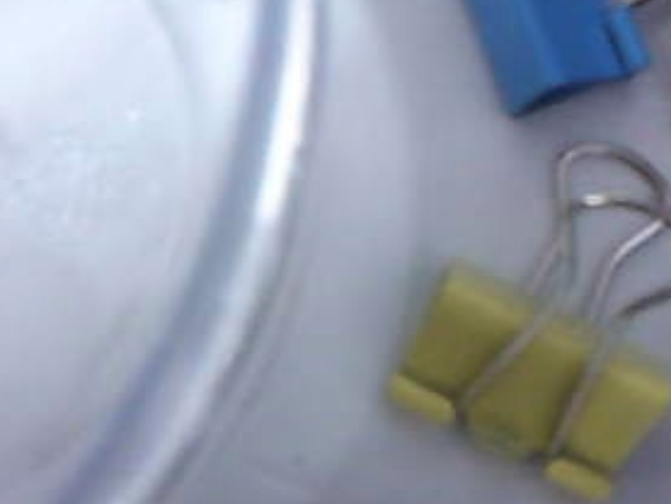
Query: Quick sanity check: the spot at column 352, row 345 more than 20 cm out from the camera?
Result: No.
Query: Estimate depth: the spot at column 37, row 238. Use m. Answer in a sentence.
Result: The camera is separated from the spot at column 37, row 238 by 0.120 m.
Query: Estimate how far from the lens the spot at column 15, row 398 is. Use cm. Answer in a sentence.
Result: From where the picture was taken, the spot at column 15, row 398 is about 11.8 cm away.
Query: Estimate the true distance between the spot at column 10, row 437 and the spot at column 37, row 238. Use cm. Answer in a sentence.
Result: The spot at column 10, row 437 and the spot at column 37, row 238 sit about 2.0 cm from each other.
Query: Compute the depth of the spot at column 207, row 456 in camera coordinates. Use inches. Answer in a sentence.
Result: In camera coordinates, the spot at column 207, row 456 has a depth of 4.7 in.
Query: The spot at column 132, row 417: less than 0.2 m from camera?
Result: Yes.
